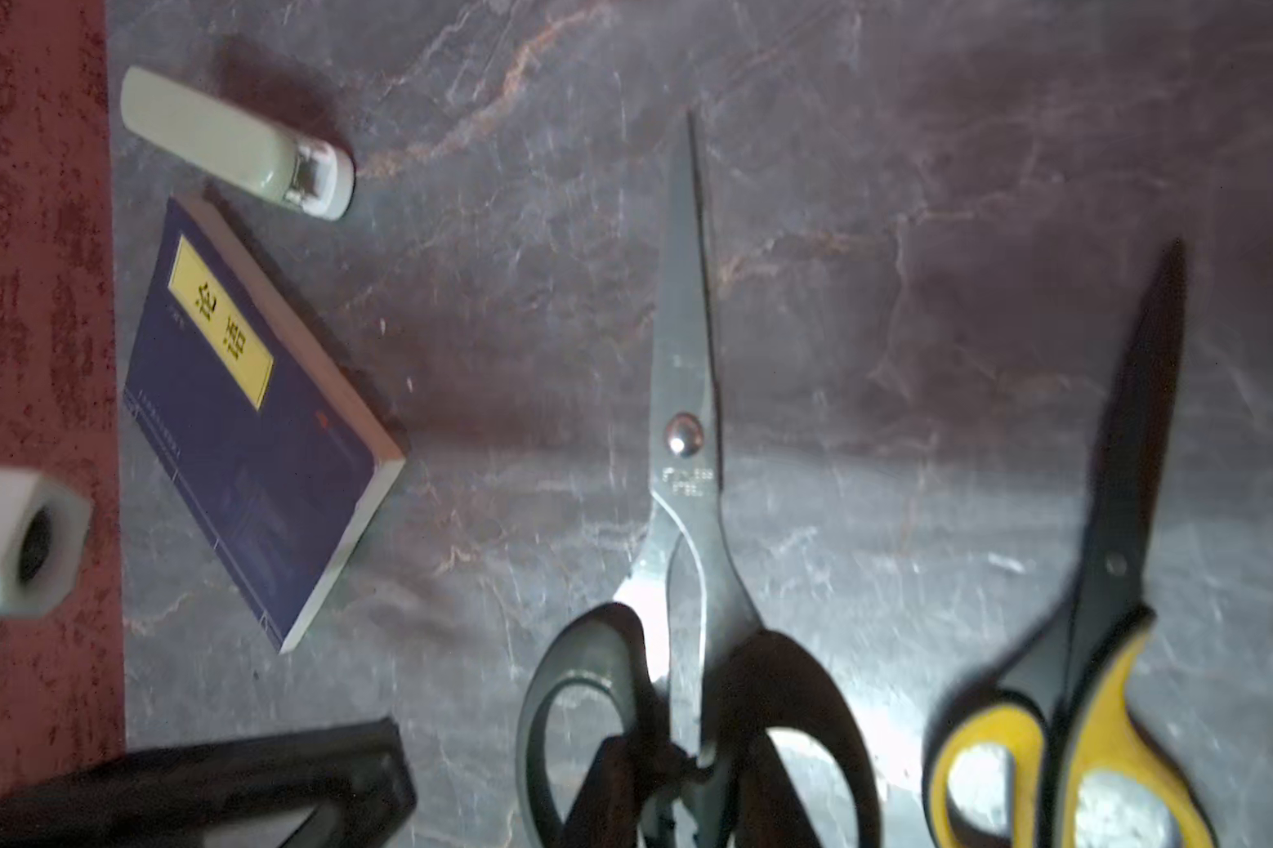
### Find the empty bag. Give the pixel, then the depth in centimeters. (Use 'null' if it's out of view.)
null

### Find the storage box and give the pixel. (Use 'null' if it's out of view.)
null

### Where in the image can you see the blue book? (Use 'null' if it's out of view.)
(247, 414)

